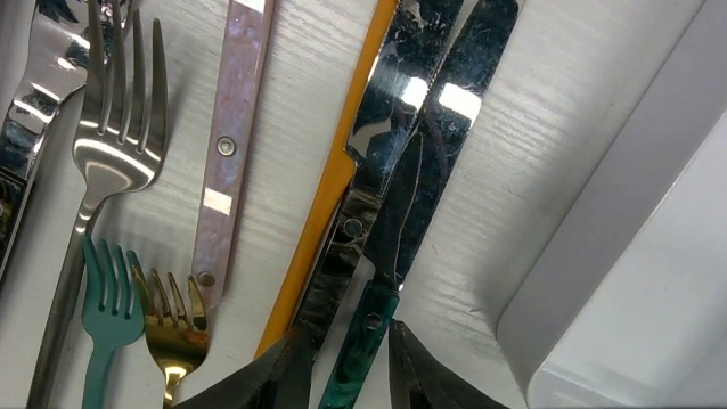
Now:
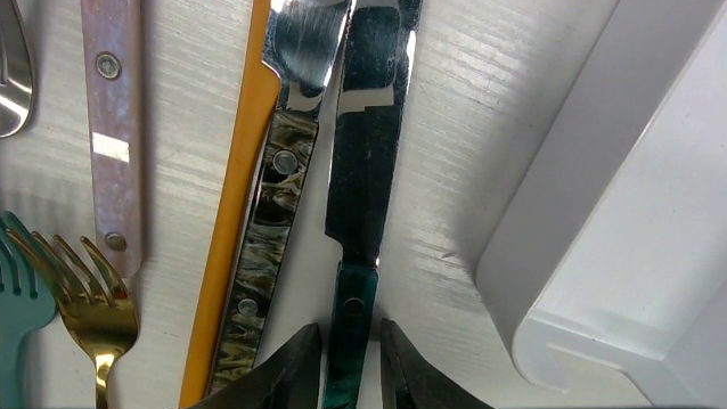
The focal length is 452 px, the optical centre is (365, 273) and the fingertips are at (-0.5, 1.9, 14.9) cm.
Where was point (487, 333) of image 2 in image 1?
[503, 378]
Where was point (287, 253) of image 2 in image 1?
[344, 299]
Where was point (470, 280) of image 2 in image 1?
[491, 333]
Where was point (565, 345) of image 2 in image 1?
[570, 394]
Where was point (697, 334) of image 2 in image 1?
[685, 393]
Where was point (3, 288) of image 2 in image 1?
[104, 309]
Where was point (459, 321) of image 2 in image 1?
[480, 367]
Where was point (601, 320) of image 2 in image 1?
[602, 376]
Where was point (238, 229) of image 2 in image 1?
[306, 277]
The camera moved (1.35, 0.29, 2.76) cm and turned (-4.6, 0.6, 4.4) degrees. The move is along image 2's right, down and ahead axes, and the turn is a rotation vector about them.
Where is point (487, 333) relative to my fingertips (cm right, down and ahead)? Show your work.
In image 1: (503, 378)
Lens distortion: small, but there's too little parallax to triangulate reliably
Depth ≈ 15.2 cm
Right of the camera = (x − centre x) × depth ÷ focal length = (487 − 365) × 15.2 ÷ 452 = 4.1 cm
Down from the camera = (y − centre y) × depth ÷ focal length = (333 − 273) × 15.2 ÷ 452 = 2.0 cm
From the fingertips = (right, down, depth) − fingertips = (4.1, 2.0, 15.2) − (-0.5, 1.9, 14.9) = (4.6, 0.1, 0.3) cm
Between the fingers? maybe
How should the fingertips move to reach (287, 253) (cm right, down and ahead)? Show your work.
In image 1: (344, 299)
Lens distortion: small
With the camera's turn undone = (344, 299) rotated by (4.6, -0.6, -4.4) degrees = (340, 264)
Shift in x = 340 − 287 = 53 px
Pixels from centre = 340 − 365 = -25 px
Depth = (focal length × move right − pixels from centre × move ahead) ÷ shift = (452 × 1.35 − (-25) × 2.76) ÷ 53 = (610.2 − (-69)) ÷ 53 = 679.2 ÷ 53 = 12.8 cm
Right of the camera = (x − centre x) × depth ÷ focal length = (287 − 365) × 12.8 ÷ 452 = -2.2 cm
Down from the camera = (y − centre y) × depth ÷ focal length = (253 − 273) × 12.8 ÷ 452 = -0.6 cm
From the fingertips = (right, down, depth) − fingertips = (-2.2, -0.6, 12.8) − (-0.5, 1.9, 14.9) = (-1.7, -2.5, -2.1) cm
Between the fingers? no
